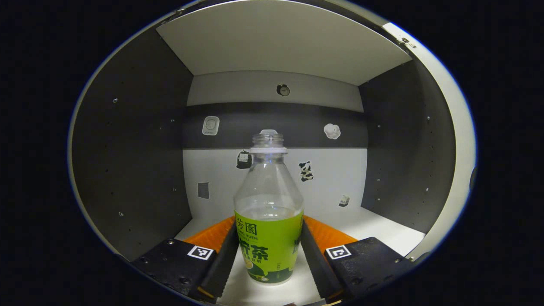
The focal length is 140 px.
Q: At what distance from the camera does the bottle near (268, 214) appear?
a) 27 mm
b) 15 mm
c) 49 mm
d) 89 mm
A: d)
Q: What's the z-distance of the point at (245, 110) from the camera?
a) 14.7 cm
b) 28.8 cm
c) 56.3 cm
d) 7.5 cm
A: b)
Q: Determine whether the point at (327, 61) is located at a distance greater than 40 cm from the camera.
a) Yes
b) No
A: b)
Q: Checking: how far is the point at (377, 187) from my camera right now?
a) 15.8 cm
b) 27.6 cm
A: b)
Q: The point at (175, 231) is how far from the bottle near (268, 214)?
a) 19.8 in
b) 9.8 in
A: b)
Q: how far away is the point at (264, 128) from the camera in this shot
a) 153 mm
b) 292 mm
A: b)
